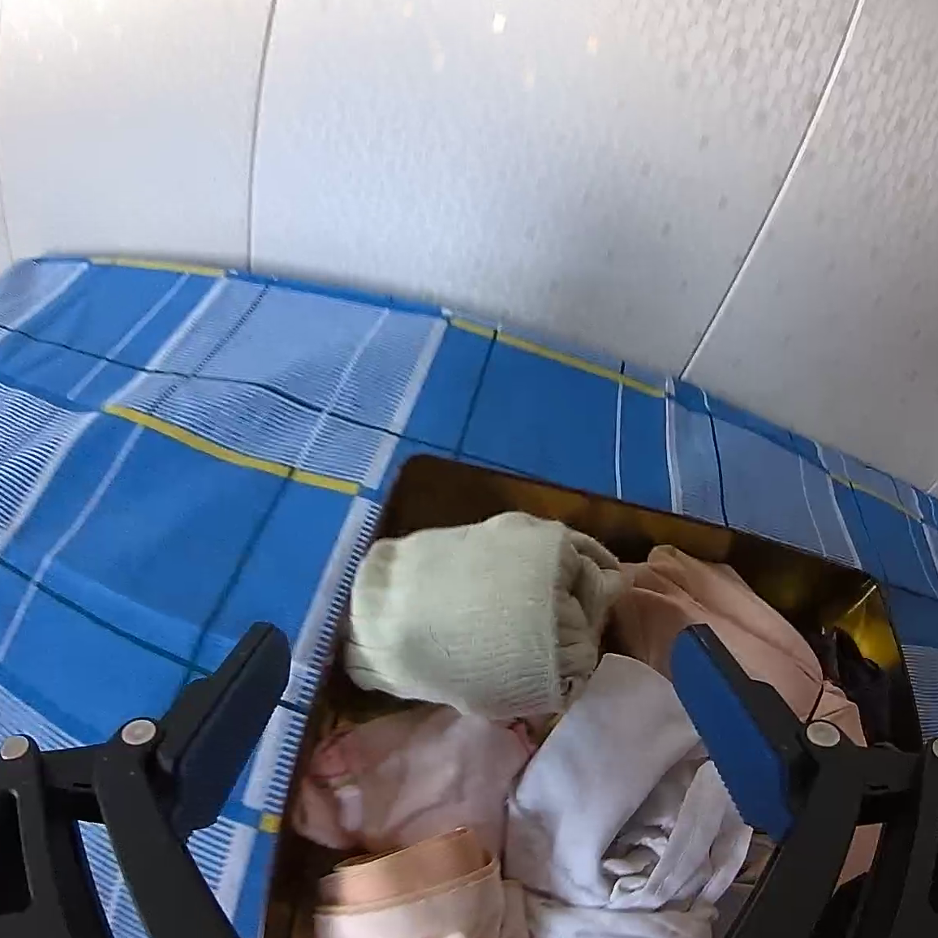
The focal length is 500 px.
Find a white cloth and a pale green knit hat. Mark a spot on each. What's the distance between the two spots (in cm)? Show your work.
White cloth: pixel (621, 795), depth ≈ 12.1 cm
Pale green knit hat: pixel (475, 617), depth ≈ 13.9 cm
Offset across the image ≈ 6.9 cm
Depth offset = 13.9 - 12.1 = 1.8 cm
Total distance = sqrt(offset across the image^2 + depth offset^2) = sqrt(6.9^2 + 1.8^2) = 7.1 cm
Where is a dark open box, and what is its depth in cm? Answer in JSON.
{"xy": [451, 487], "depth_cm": 23.1}
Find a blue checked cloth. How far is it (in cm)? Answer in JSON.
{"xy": [78, 446], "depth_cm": 22.1}
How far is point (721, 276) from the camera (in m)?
0.351
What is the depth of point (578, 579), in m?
0.149
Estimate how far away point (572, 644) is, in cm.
14.1
